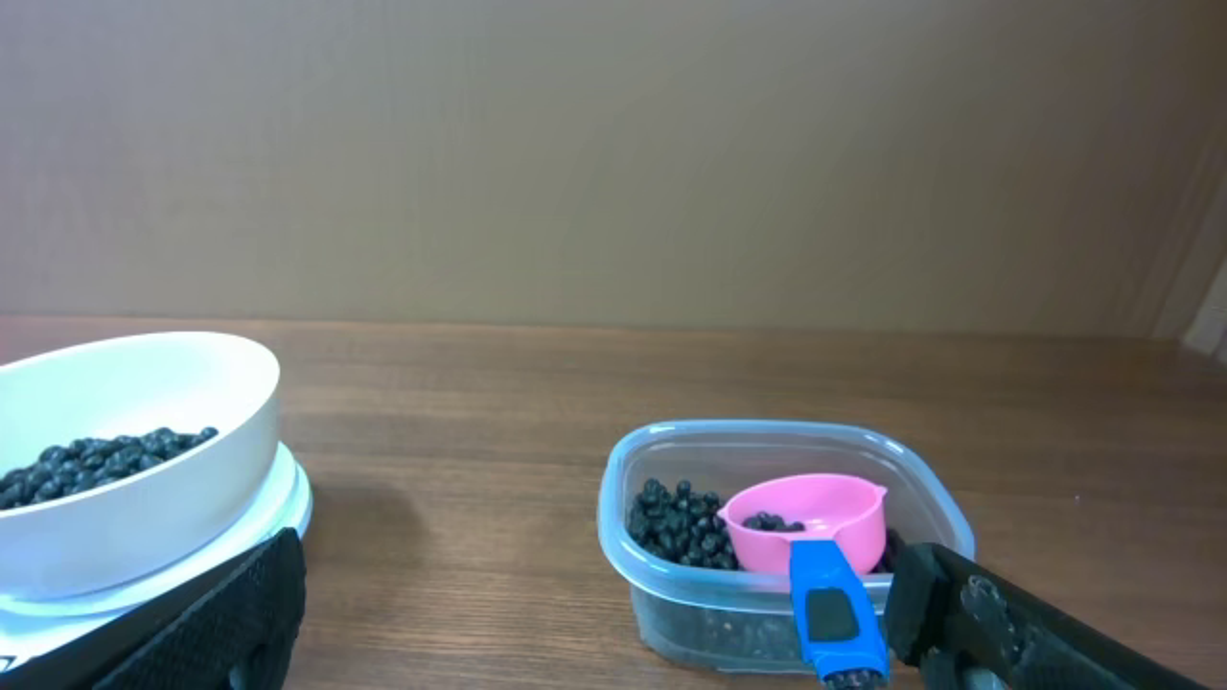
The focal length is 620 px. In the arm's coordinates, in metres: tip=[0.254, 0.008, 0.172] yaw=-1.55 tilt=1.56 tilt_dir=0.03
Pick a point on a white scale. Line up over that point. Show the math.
White scale: pixel (45, 623)
Where the gripper would land: below the image
Error right in the image ≈ -0.248 m
Error up in the image ≈ 0.119 m
Image right, in the arm's axes = (cos(yaw), sin(yaw)) = (cos(-1.55), sin(-1.55)) = (0.021, -1.000)
Image up, in the arm's axes = (-sin(yaw), cos(yaw)) = (1.000, 0.021)
Move = error right × image right + error up × image up = -0.248 × (0.021, -1.000) + 0.119 × (1.000, 0.021) = (0.114, 0.250) m
Goal = tip + move = (0.254, 0.008) + (0.114, 0.250) = (0.368, 0.258) m
Length of the move = √(0.114² + 0.250²) = 0.275 m
Lined up to begin with (within 0.02 m)? 0.275 ≥ 0.02, so no
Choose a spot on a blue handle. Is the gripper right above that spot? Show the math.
Blue handle: pixel (833, 606)
Where the gripper would land: below the image
Error right in the image ≈ 0.075 m
Error up in the image ≈ 0.078 m
Image right, in the arm's axes = (cos(yaw), sin(yaw)) = (cos(-1.55), sin(-1.55)) = (0.021, -1.000)
Image up, in the arm's axes = (-sin(yaw), cos(yaw)) = (1.000, 0.021)
Move = error right × image right + error up × image up = 0.075 × (0.021, -1.000) + 0.078 × (1.000, 0.021) = (0.080, -0.073) m
Goal = tip + move = (0.254, 0.008) + (0.080, -0.073) = (0.334, -0.065) m
Length of the move = √(0.080² + (-0.073)²) = 0.108 m
Lined up (within 0.02 m)? 0.108 ≥ 0.02, so no
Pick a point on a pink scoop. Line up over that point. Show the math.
Pink scoop: pixel (829, 501)
Where the gripper would land: below the image
Error right in the image ≈ 0.114 m
Error up in the image ≈ 0.187 m
Image right, in the arm's axes = (cos(yaw), sin(yaw)) = (cos(-1.55), sin(-1.55)) = (0.021, -1.000)
Image up, in the arm's axes = (-sin(yaw), cos(yaw)) = (1.000, 0.021)
Move = error right × image right + error up × image up = 0.114 × (0.021, -1.000) + 0.187 × (1.000, 0.021) = (0.189, -0.110) m
Goal = tip + move = (0.254, 0.008) + (0.189, -0.110) = (0.443, -0.102) m
Length of the move = √(0.189² + (-0.110)²) = 0.219 m
Lined up to begin with (within 0.02 m)? 0.219 ≥ 0.02, so no
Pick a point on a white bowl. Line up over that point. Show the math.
White bowl: pixel (185, 382)
Where the gripper would land: below the image
Error right in the image ≈ -0.258 m
Error up in the image ≈ 0.253 m
Image right, in the arm's axes = (cos(yaw), sin(yaw)) = (cos(-1.55), sin(-1.55)) = (0.021, -1.000)
Image up, in the arm's axes = (-sin(yaw), cos(yaw)) = (1.000, 0.021)
Move = error right × image right + error up × image up = -0.258 × (0.021, -1.000) + 0.253 × (1.000, 0.021) = (0.248, 0.263) m
Goal = tip + move = (0.254, 0.008) + (0.248, 0.263) = (0.502, 0.271) m
Length of the move = √(0.248² + 0.263²) = 0.361 m
Lined up to begin with (within 0.02 m)? 0.361 ≥ 0.02, so no
